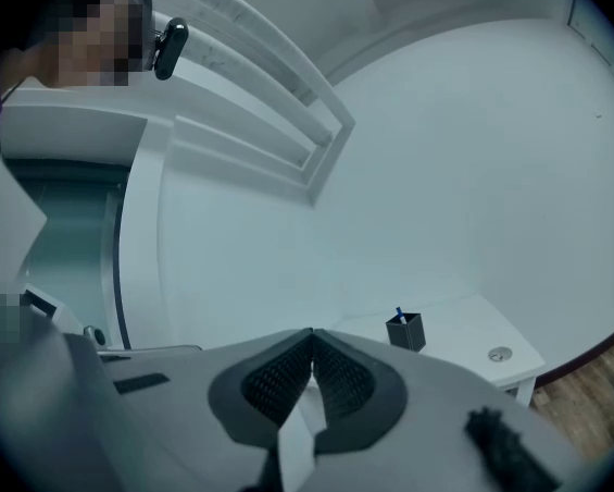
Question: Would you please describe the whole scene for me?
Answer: A wide-angle view shows a room with pale walls, a white desk and part of a wooden floor. A dark pen cup with something blue in it stands on the desk near a round metallic fitting, and dark gripper fingers reach in from the bottom. A person's partly pixelated head is at the upper left, near a glassy opening in the wall.

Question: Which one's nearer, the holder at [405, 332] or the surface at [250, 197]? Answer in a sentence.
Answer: The holder at [405, 332] sits closer.

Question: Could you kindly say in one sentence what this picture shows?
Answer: It shows a gripper's view of a pale-walled room with a white desk, and a partly visible person at the upper left.

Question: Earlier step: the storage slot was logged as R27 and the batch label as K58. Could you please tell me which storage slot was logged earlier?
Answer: The storage slot was logged as R27.

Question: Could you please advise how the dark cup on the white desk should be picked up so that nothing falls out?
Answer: Grip its sides, keeping it upright.

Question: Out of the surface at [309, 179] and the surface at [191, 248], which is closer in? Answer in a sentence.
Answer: The closer one is the surface at [191, 248].

